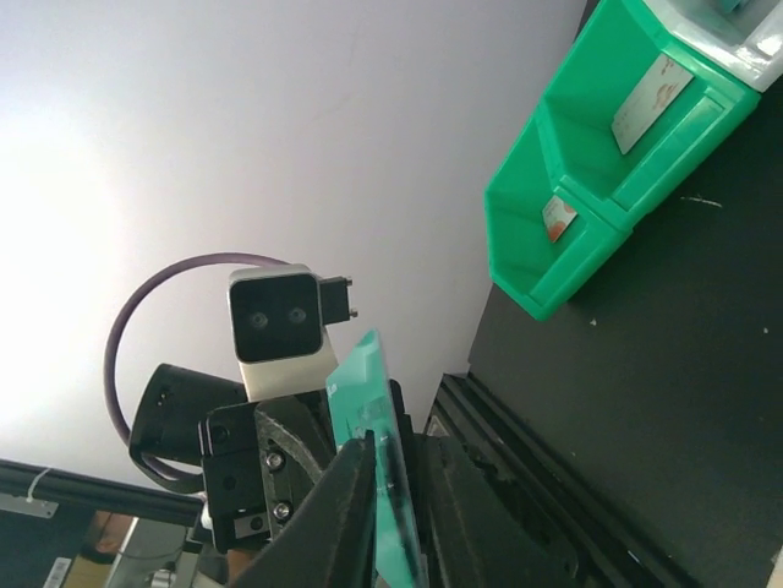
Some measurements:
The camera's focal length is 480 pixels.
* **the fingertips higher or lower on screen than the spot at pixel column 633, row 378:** lower
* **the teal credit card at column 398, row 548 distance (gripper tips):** 0.8 inches
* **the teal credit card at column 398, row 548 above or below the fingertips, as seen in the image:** below
